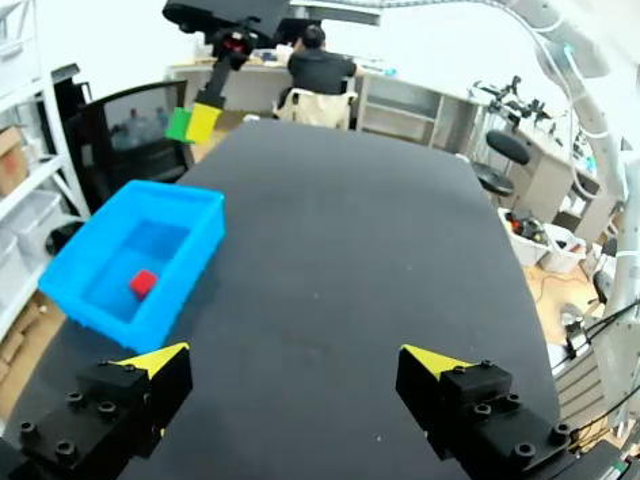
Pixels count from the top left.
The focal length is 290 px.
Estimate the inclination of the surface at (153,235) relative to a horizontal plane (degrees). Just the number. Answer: 1
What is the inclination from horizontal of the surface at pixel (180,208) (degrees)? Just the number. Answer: 89
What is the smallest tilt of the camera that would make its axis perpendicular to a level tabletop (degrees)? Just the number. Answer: 49
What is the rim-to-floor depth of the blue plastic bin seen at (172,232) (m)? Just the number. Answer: 0.069
